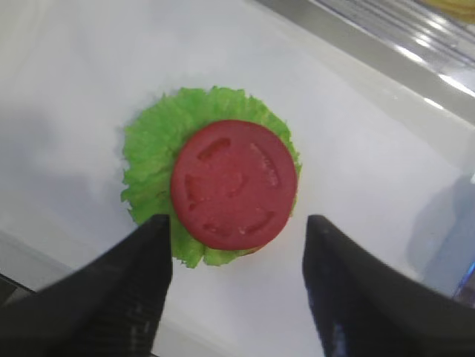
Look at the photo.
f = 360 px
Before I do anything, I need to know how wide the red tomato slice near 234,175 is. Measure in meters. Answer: 0.077 meters
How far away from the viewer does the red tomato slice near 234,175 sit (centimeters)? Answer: 22.4 centimeters
